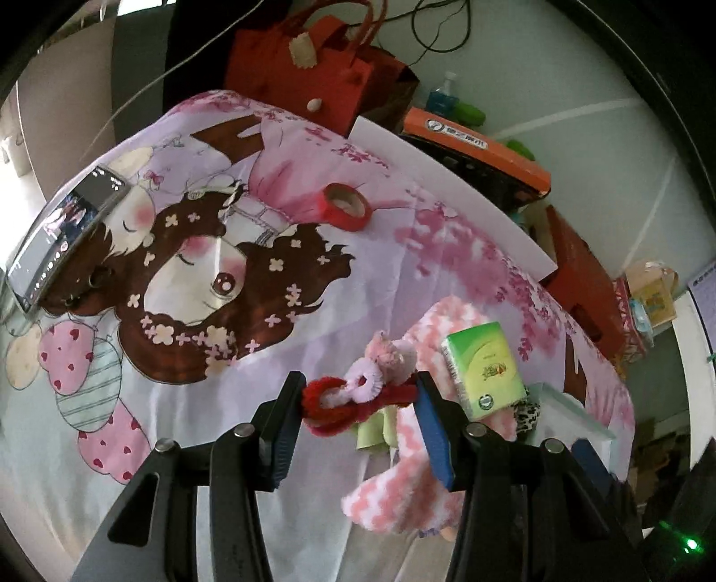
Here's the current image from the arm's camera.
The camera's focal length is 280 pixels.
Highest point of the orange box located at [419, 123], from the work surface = 11.8 centimetres
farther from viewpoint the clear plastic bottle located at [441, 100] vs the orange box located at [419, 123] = the clear plastic bottle
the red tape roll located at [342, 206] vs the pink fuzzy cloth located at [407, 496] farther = the red tape roll
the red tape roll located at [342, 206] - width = 5.7 centimetres
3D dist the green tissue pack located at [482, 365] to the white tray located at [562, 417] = 23.5 centimetres
